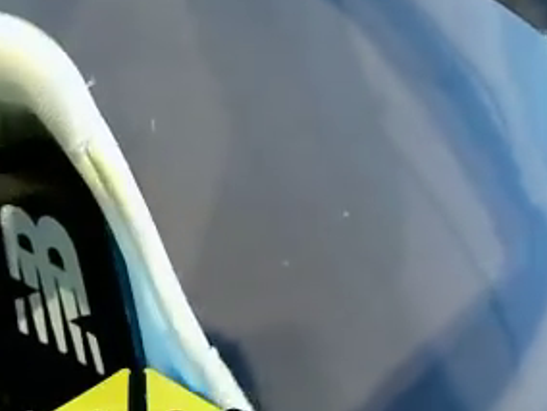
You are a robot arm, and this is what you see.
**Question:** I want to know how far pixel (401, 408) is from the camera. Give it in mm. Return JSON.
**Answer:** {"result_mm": 230}

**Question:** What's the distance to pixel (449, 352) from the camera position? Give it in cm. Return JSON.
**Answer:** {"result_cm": 26.1}

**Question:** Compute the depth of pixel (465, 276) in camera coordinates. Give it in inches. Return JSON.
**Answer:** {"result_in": 11.1}

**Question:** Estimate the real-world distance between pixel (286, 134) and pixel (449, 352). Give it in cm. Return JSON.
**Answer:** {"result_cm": 18.9}

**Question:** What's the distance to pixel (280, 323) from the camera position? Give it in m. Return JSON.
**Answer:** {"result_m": 0.200}

